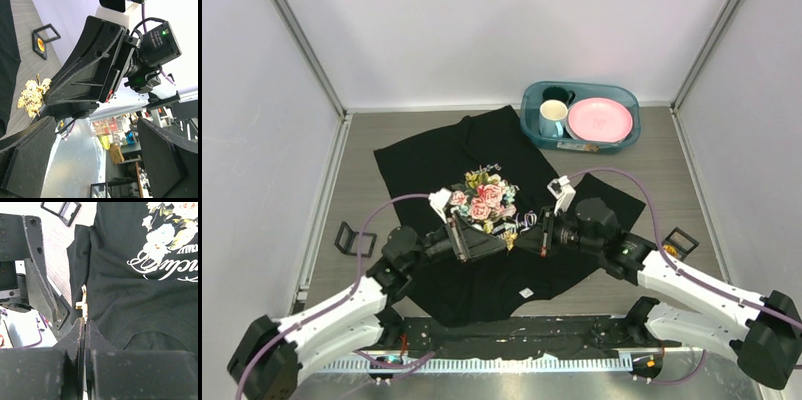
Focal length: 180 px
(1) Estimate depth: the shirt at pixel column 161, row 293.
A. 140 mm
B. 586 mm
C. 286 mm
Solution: C
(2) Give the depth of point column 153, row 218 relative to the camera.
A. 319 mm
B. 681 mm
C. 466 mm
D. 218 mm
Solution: A
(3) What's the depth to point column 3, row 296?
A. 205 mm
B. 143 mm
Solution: A
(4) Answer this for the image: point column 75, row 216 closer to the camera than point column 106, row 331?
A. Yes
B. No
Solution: B
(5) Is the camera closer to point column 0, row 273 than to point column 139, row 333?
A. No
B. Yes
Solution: B
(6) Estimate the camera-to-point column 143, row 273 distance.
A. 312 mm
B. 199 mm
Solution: A
